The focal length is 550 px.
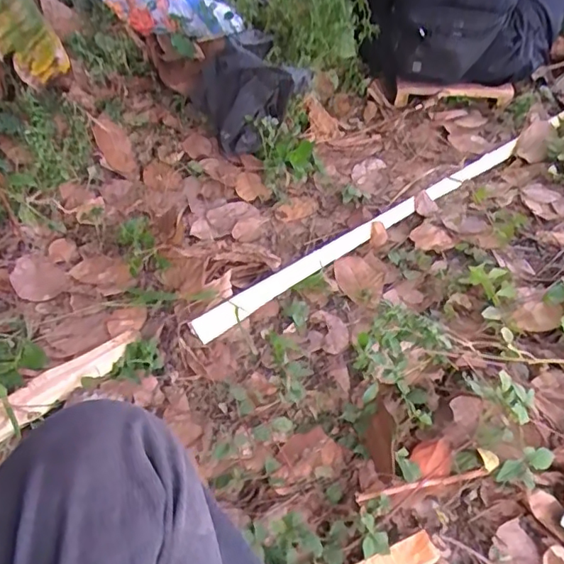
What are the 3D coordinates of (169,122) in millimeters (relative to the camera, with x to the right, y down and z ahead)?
(-276, -393, 1344)

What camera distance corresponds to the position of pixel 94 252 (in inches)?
40.78

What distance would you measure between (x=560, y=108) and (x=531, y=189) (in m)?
0.398

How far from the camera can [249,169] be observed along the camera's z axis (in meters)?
1.214

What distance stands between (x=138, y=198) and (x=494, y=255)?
72.9cm

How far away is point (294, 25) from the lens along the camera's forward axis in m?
1.585

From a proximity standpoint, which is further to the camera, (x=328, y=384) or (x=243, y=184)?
(x=243, y=184)

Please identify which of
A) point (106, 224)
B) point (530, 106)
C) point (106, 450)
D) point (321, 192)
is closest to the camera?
point (106, 450)

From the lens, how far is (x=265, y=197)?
1.207 m

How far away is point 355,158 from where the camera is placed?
50.93 inches

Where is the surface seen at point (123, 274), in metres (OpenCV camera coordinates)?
(-0.295, -0.015, 1.012)

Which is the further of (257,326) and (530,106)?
(530,106)

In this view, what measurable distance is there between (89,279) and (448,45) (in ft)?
3.256

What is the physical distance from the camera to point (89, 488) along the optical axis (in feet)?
1.189

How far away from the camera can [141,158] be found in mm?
1288

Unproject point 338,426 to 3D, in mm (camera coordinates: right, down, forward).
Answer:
(79, 205, 774)

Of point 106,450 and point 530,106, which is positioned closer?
point 106,450

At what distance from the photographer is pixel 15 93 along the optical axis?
3.745ft

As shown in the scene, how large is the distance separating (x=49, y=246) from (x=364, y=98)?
37.06 inches

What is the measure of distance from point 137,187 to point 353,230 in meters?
0.484

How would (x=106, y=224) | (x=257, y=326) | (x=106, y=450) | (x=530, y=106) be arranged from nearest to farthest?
(x=106, y=450) < (x=257, y=326) < (x=106, y=224) < (x=530, y=106)

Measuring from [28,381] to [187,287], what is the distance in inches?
11.74

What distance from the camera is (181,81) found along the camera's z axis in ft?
4.644
